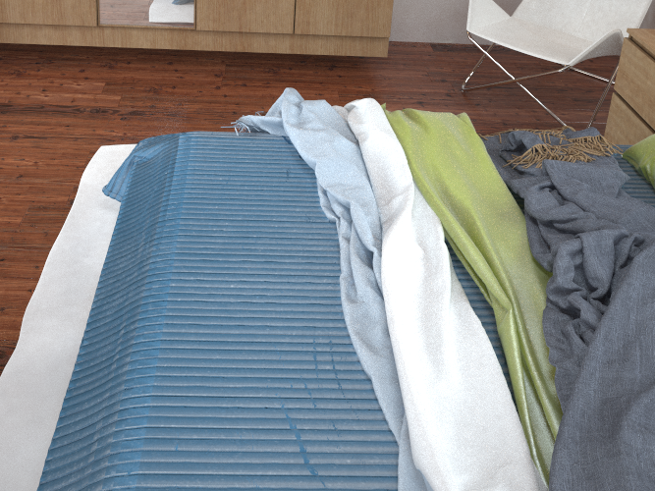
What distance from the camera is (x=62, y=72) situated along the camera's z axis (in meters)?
3.78

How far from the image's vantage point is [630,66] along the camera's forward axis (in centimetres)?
319

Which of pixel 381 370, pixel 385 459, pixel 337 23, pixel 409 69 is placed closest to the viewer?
pixel 385 459

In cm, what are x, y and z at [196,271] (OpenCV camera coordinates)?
(-31, 6, 207)

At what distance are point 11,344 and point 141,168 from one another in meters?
0.64

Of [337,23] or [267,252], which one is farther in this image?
[337,23]

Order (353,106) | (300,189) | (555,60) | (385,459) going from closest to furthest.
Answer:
(385,459), (300,189), (353,106), (555,60)

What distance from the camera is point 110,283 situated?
213 cm

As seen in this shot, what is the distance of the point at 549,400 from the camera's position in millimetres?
1708

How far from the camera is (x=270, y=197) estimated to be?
2376mm

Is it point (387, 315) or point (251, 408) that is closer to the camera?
point (251, 408)

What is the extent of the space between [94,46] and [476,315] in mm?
2826

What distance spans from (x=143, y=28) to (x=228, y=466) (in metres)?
2.60

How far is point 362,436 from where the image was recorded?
1684mm

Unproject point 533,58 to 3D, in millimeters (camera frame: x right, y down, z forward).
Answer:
(1062, -949, 4347)

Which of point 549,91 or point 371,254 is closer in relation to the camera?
point 371,254

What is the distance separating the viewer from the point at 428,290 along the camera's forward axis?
2010 mm

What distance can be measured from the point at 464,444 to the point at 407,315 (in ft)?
1.16

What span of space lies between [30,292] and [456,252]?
46.7 inches

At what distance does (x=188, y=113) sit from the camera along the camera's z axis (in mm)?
3502

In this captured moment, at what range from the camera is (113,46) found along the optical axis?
3761mm

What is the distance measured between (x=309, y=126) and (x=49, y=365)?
0.99 meters

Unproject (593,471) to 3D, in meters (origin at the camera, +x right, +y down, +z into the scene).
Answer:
(0.42, 0.35, 1.49)
